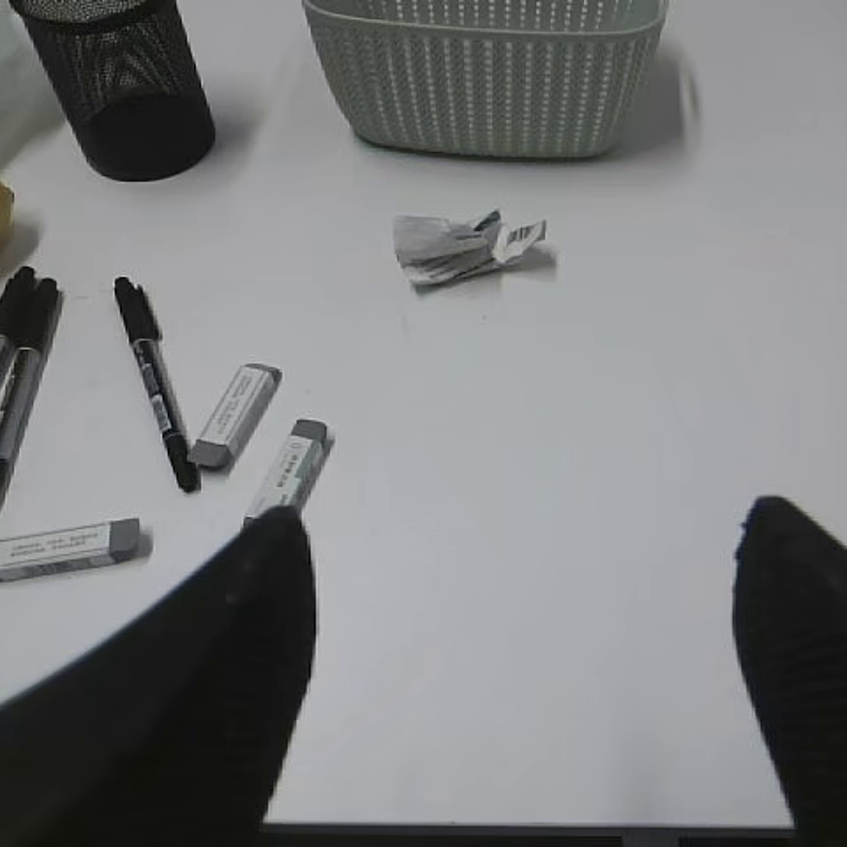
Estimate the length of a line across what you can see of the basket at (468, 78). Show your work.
Real size ≈ 17.5 cm
Edge pixels: (327, 79), (643, 79)
Size in the image = 643 - 327 = 316 px
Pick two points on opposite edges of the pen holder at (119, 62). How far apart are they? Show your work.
Real size ≈ 7.2 cm
Edge pixels: (63, 102), (186, 41)
Size in the image = √((186 - 63)² + (102 - 41)²) = 137 px
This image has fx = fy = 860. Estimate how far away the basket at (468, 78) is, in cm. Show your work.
Depth = focal length × real size / size in the image = 860 × 17.5 / 316 = 47.6 cm
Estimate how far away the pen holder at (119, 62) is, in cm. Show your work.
Depth = focal length × real size / size in the image = 860 × 7.2 / 137 = 45.2 cm
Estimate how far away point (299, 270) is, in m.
0.453
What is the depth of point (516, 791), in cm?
30.4
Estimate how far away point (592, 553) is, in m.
0.359
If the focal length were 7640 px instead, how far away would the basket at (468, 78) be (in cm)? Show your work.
Depth = focal length × real size / size in the image = 7640 × 17.5 / 316 = 423.1 cm
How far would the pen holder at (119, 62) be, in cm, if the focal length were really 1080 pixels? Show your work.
Depth = focal length × real size / size in the image = 1080 × 7.2 / 137 = 56.8 cm
